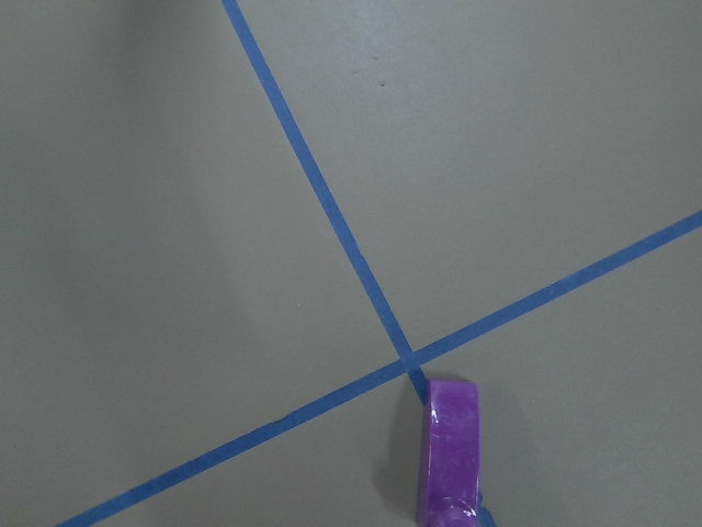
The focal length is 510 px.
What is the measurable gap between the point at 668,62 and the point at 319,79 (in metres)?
0.255

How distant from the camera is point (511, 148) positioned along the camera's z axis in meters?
0.364

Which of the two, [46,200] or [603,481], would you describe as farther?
[46,200]

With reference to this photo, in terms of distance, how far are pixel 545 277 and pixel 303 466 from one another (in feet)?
0.684

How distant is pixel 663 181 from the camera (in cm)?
36.0

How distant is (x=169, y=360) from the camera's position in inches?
13.76

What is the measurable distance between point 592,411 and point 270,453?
218 mm

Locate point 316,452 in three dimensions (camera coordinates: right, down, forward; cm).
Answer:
(-2.3, 12.4, 34.1)

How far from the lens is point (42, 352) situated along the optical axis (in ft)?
1.152

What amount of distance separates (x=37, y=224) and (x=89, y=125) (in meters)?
0.080

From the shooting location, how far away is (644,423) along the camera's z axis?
340 mm

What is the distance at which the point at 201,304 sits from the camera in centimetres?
35.4

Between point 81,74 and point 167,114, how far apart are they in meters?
0.073

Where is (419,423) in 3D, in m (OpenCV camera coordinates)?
(0.046, 0.105, 0.342)

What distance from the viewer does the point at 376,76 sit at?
372 mm

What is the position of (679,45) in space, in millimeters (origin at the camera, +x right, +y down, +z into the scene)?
(241, -162, 372)

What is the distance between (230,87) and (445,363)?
250mm

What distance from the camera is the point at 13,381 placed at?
13.74 inches

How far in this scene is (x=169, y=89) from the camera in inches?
14.69
